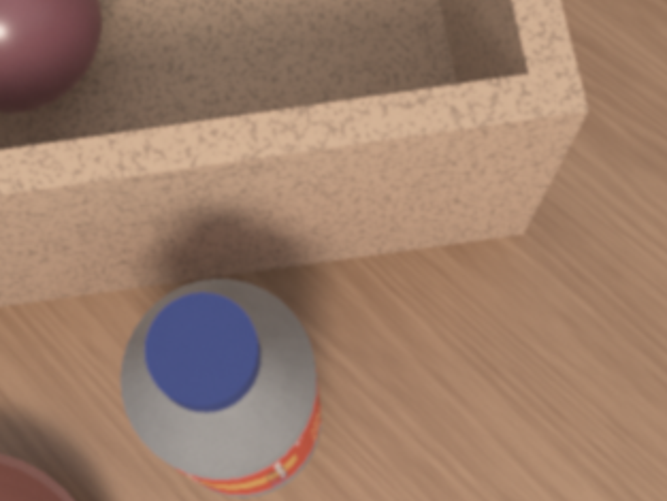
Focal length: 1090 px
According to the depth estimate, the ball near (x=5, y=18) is 15 inches from the camera.
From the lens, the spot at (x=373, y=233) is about 16 inches away.
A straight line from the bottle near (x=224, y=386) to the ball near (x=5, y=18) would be 7 inches long.
